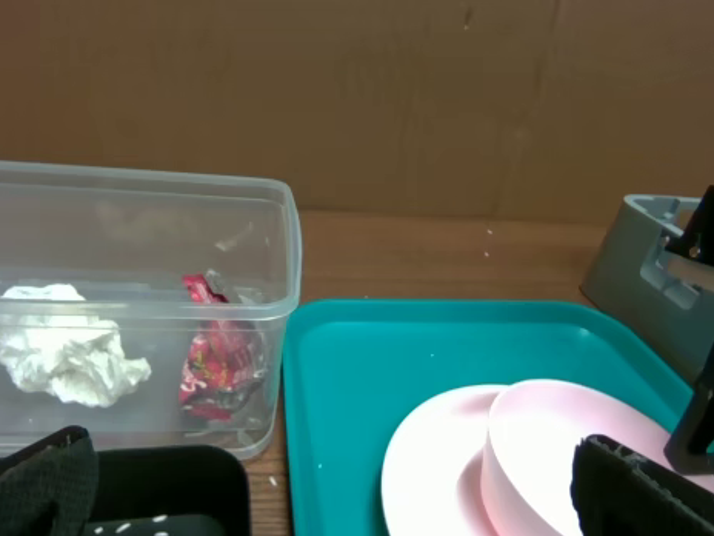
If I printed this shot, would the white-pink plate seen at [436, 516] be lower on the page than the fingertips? yes
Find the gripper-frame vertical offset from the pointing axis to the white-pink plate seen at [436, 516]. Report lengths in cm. 15.8 cm down
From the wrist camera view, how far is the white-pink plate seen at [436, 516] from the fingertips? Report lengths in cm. 20.0 cm
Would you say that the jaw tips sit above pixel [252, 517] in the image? yes
